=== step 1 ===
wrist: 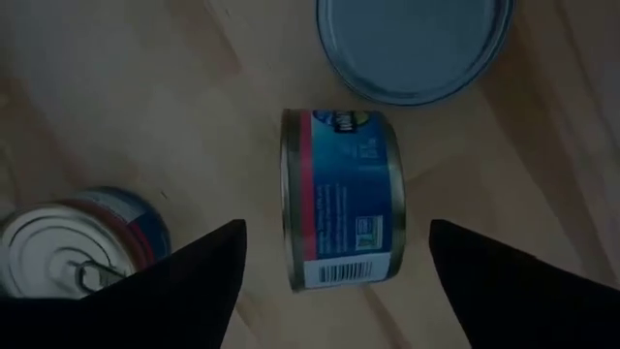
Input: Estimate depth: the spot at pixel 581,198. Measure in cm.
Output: The camera is separated from the spot at pixel 581,198 by 18.1 cm.
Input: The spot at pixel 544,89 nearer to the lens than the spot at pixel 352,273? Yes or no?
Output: No
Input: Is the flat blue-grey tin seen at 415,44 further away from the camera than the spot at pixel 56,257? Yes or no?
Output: No
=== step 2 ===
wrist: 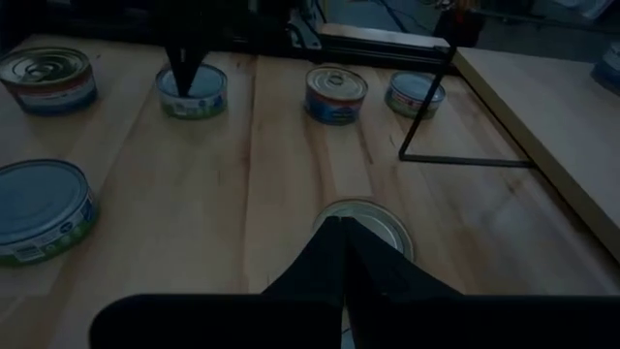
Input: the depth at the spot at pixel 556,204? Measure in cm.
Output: Relative to the camera, the spot at pixel 556,204 sits at a depth of 37.6 cm.
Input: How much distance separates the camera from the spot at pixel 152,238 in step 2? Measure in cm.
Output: The spot at pixel 152,238 in step 2 sits 26.7 cm from the camera.
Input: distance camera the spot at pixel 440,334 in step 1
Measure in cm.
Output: The photo places the spot at pixel 440,334 in step 1 at a depth of 21.2 cm.
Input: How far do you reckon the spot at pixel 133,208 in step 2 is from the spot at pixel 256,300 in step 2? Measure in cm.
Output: The estimated distance from the spot at pixel 256,300 in step 2 to the spot at pixel 133,208 in step 2 is 29.6 cm.
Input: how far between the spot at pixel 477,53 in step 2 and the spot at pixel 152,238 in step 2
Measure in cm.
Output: The spot at pixel 152,238 in step 2 lies at a distance from the spot at pixel 477,53 in step 2 of about 33.3 cm.
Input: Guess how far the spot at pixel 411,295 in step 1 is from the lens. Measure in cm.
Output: Looking through the camera, the spot at pixel 411,295 in step 1 is about 20.5 cm away.
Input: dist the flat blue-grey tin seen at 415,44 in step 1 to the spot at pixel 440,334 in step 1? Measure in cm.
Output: The flat blue-grey tin seen at 415,44 in step 1 and the spot at pixel 440,334 in step 1 are 18.6 cm apart.
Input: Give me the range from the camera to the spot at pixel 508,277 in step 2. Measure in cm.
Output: From where the picture was taken, the spot at pixel 508,277 in step 2 is about 29.4 cm away.
